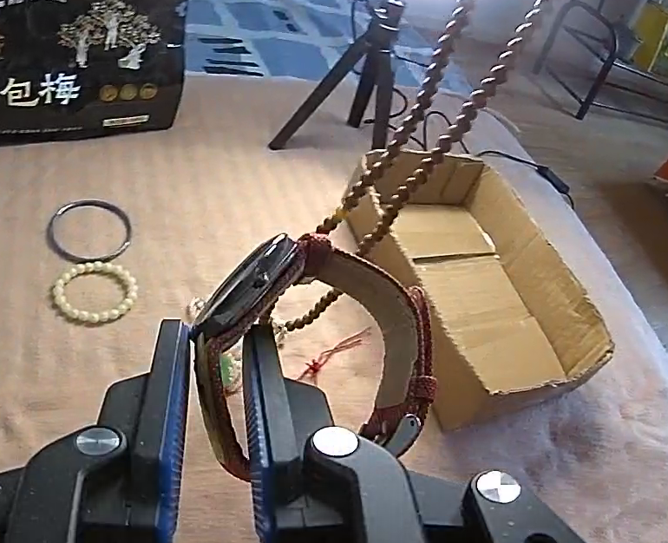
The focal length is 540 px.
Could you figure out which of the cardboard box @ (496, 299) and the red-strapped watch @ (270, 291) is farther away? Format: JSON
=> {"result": "cardboard box"}
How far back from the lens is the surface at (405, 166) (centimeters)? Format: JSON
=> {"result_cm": 52.5}
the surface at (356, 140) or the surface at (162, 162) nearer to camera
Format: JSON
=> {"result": "surface at (162, 162)"}
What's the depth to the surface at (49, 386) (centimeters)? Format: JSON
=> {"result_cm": 31.1}
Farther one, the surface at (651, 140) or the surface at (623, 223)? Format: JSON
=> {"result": "surface at (651, 140)"}
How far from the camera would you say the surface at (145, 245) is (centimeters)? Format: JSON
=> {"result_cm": 41.8}
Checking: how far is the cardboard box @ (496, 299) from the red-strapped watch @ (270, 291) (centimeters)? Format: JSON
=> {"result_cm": 43.2}
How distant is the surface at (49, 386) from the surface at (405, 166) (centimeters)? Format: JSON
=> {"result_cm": 37.9}
